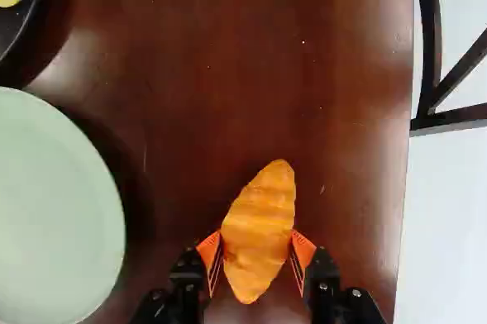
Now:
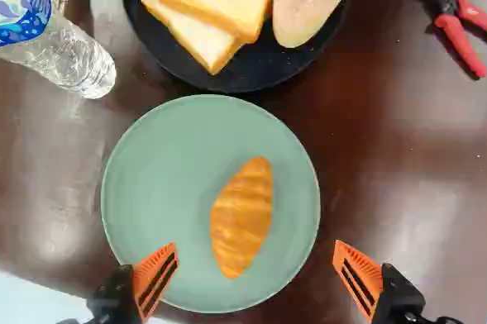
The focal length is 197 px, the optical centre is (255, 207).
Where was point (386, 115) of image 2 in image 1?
[158, 33]
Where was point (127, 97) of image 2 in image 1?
out of view
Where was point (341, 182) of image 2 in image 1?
[140, 138]
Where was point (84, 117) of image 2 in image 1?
out of view
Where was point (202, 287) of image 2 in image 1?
[46, 303]
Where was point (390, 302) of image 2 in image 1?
on the gripper
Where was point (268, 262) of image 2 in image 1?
[92, 259]
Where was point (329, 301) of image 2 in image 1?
hidden
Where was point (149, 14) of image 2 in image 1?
out of view
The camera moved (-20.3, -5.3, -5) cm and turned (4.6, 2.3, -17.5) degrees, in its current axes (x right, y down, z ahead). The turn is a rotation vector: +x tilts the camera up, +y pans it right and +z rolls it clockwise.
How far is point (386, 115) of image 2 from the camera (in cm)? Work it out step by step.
Match in image 1: (158, 33)
Lens distortion: too large to triangulate
Depth ~ 23.3 cm
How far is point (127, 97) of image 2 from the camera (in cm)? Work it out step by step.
Match in image 1: out of view, so can't triangulate
Depth ~ 23.5 cm
